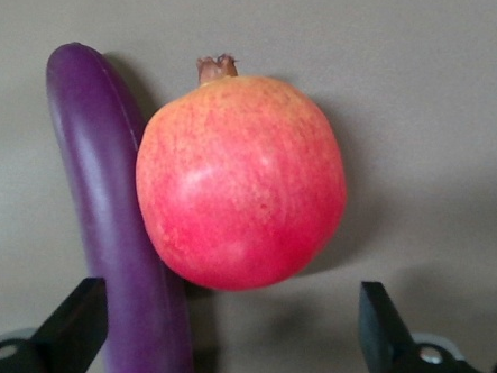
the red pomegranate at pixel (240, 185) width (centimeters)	7
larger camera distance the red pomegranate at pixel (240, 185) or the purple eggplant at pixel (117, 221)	purple eggplant
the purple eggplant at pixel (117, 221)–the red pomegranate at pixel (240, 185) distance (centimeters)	7
